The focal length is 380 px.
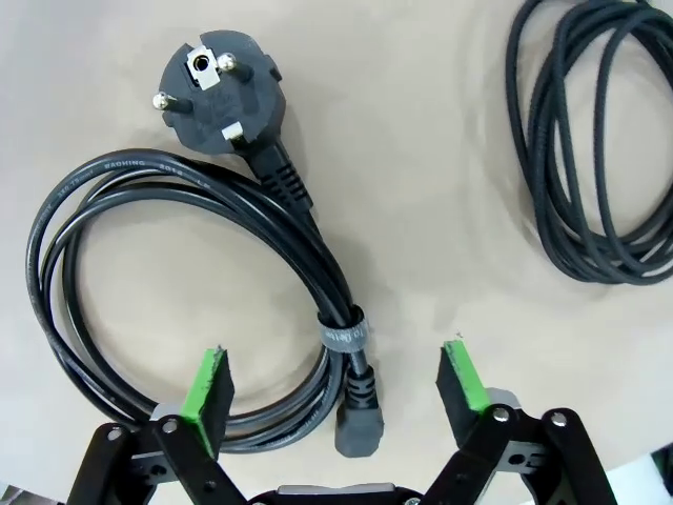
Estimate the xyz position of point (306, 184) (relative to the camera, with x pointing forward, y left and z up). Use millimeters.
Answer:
(139, 11, 27)

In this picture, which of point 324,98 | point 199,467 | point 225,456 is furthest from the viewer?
point 225,456

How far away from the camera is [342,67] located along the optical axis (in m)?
0.124

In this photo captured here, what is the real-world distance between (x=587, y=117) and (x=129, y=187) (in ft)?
0.618

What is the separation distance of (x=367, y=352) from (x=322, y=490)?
9.5 centimetres

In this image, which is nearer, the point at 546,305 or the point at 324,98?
the point at 324,98

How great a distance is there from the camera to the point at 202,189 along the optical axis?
0.128 m

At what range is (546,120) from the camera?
117mm

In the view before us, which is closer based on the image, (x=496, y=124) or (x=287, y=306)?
(x=496, y=124)

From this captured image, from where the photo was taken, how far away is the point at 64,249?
14.0cm

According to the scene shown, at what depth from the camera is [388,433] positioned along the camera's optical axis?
0.618ft

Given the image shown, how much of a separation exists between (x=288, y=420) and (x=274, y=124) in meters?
0.131

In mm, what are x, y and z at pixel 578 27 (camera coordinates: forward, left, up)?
(100, -89, 84)

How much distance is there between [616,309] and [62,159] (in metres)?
0.282

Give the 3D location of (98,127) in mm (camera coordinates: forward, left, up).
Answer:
(126, 95, 52)

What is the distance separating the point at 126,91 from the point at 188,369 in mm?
127

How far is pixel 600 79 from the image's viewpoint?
0.315ft

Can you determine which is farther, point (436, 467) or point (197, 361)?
point (436, 467)

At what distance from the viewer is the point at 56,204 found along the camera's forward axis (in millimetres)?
120

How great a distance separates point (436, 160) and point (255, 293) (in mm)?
90

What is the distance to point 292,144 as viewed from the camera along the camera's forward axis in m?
0.134

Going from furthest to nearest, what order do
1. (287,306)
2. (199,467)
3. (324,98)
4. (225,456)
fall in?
1. (225,456)
2. (287,306)
3. (324,98)
4. (199,467)

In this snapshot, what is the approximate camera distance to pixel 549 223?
5.46 inches
